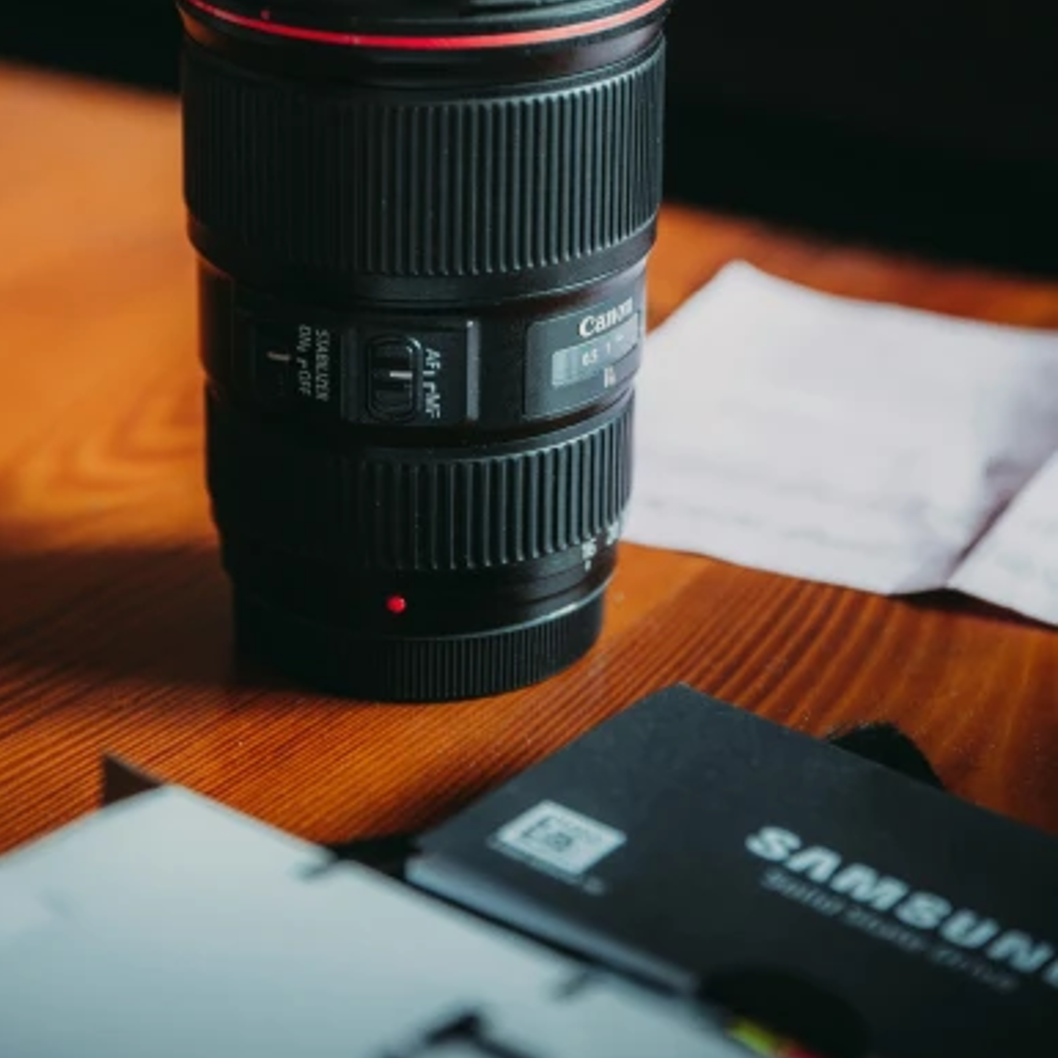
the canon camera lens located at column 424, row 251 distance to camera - 63.4 centimeters
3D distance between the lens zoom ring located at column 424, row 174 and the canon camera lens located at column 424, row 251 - 1.3 centimeters
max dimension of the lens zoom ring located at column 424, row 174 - 7.7 centimeters
